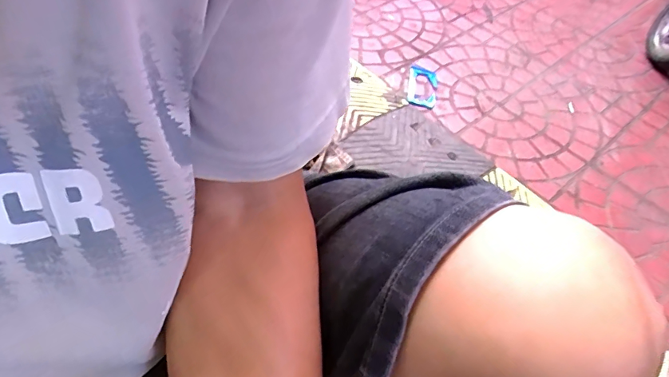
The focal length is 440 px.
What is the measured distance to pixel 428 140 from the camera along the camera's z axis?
0.960m

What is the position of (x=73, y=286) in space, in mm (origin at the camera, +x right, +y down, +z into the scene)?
(-135, 51, 229)

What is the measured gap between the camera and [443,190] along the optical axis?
0.278 m

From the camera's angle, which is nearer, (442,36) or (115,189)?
(115,189)

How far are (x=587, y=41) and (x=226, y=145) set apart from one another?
54.40 inches

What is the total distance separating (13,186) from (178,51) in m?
0.097

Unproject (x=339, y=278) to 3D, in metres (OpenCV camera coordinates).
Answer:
(0.003, 0.055, 0.272)

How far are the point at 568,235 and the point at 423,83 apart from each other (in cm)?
94.6

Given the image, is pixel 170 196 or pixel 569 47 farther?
pixel 569 47

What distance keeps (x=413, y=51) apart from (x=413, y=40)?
6.8 centimetres

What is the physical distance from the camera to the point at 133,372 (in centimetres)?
28.9

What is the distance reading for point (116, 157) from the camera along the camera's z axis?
19.1 cm

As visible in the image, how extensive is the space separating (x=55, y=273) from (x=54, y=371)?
6.7 centimetres

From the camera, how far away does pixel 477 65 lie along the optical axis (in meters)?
1.174

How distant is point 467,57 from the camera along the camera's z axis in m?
1.211

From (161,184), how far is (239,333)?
0.331 feet

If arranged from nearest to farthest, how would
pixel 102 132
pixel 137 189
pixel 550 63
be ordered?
1. pixel 102 132
2. pixel 137 189
3. pixel 550 63

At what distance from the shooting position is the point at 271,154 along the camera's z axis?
250 mm

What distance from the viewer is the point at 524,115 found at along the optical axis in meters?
1.075

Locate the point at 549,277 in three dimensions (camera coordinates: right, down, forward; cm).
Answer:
(10.1, 4.2, 20.9)

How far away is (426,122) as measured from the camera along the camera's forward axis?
1009 millimetres

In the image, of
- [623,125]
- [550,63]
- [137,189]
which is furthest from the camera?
[550,63]
